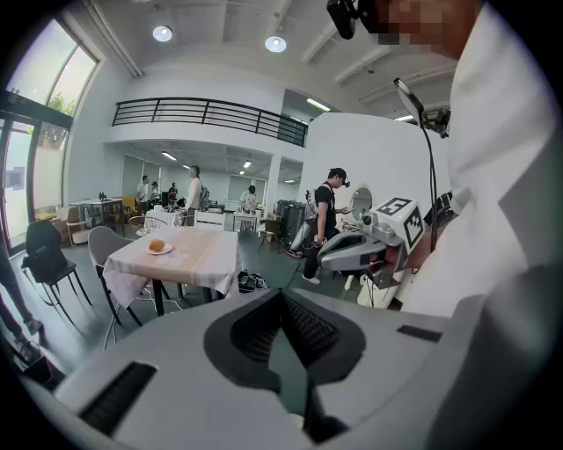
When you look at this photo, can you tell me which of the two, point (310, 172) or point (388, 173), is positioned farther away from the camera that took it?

point (310, 172)

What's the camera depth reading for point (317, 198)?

1.51 meters

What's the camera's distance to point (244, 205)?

3.99 meters

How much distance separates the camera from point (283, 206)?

3.21 meters

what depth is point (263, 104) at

3.17 meters

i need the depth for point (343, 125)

2.36 meters

